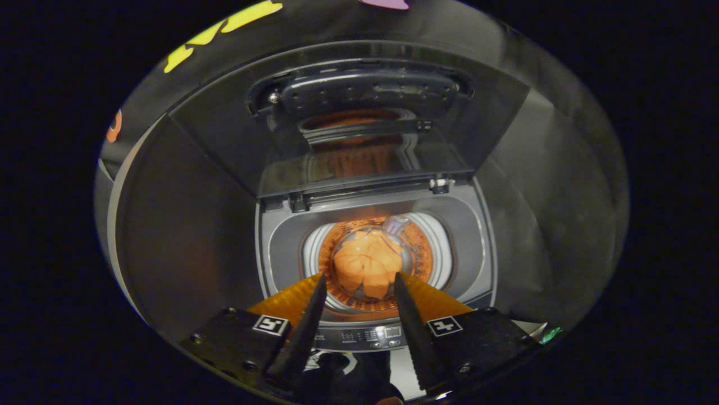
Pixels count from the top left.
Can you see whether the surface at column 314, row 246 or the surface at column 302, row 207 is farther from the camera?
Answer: The surface at column 314, row 246 is deeper.
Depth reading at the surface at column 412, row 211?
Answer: Roughly 27.9 cm.
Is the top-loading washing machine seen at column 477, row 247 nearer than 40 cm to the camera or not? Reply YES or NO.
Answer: YES.
